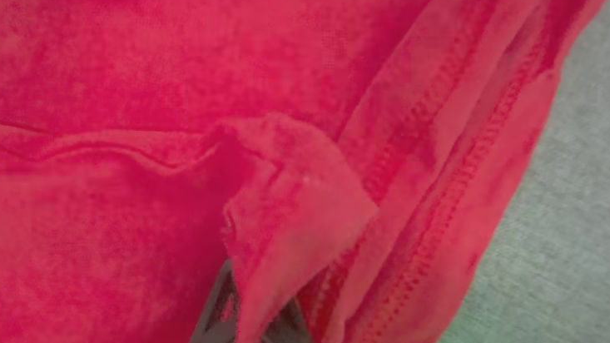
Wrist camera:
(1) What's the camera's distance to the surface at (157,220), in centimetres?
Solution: 10.0
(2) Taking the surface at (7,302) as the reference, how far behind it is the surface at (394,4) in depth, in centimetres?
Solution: 2.4
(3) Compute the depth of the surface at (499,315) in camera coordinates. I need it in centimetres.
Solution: 11.6
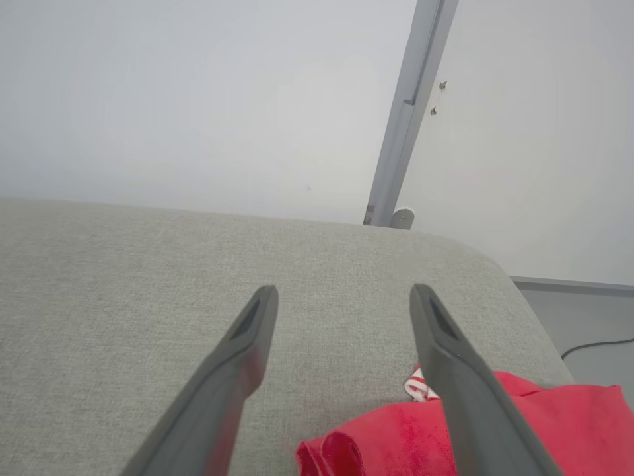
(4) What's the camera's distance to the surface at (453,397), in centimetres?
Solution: 7.2
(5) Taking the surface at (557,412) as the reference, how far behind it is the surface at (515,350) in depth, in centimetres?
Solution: 7.9
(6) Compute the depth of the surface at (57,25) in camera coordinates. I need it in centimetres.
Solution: 37.2
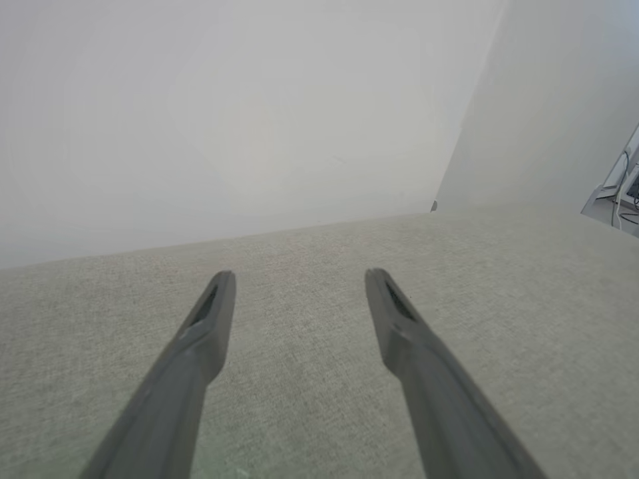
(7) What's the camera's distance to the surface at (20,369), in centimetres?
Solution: 15.0
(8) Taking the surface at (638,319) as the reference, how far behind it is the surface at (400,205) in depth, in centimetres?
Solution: 37.7
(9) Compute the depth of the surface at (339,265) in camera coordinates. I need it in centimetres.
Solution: 26.4
